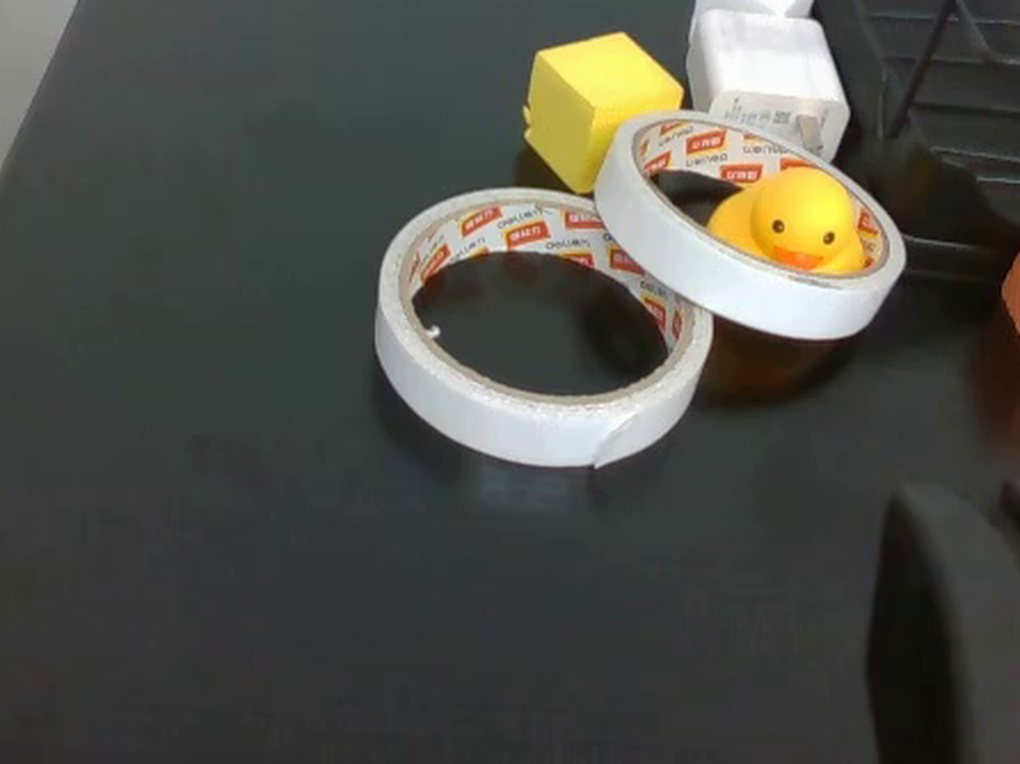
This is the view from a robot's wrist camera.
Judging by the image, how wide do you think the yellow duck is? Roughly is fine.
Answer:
roughly 4 cm
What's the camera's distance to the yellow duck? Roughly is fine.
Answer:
roughly 39 cm
